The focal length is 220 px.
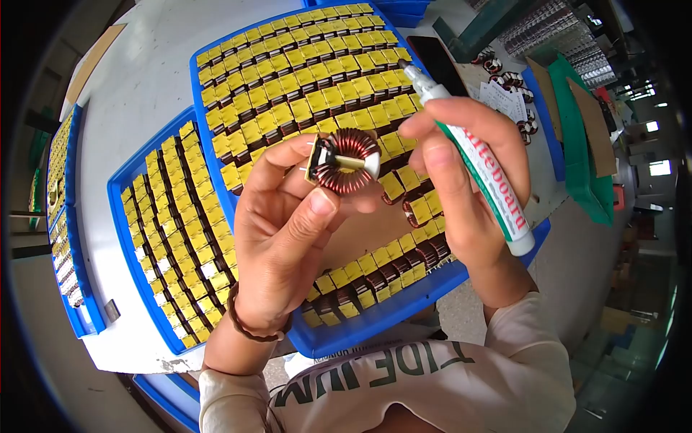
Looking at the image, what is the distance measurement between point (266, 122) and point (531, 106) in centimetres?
60.7

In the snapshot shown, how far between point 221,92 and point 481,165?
264mm

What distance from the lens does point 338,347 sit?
0.215 m

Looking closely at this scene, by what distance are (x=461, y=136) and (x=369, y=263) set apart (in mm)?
199

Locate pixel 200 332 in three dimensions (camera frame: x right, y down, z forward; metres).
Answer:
(-0.210, 0.161, 0.225)

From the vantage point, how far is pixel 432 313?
40.1cm

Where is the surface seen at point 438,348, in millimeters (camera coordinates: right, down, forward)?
(96, 147, 203)

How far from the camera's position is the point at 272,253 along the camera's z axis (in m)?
0.118

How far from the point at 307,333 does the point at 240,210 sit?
173 mm

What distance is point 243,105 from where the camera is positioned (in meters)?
0.199

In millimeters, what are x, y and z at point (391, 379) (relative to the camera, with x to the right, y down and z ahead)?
(42, 174, 189)

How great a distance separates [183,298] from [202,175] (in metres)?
0.168

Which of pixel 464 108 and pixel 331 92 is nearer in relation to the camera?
pixel 464 108

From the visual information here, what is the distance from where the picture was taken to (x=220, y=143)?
7.69 inches

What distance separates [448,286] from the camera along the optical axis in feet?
0.785

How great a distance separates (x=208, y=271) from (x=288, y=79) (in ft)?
0.813

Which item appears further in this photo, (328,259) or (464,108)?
(328,259)

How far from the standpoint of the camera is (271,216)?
135 millimetres

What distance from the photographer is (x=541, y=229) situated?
23.95 inches

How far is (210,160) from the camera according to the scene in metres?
0.198
